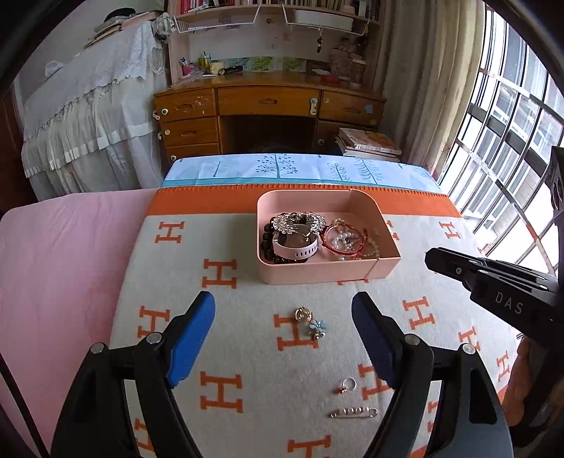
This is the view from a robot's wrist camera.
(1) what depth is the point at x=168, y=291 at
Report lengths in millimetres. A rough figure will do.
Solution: 249mm.
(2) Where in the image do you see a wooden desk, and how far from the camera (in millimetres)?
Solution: x=268, y=106, 900mm
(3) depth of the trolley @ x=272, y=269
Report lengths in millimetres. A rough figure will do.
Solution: Not in this picture.
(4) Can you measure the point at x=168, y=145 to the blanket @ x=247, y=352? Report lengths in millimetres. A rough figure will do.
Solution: 1198mm.
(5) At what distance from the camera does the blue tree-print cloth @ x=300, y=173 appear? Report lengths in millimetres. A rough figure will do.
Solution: 424mm.
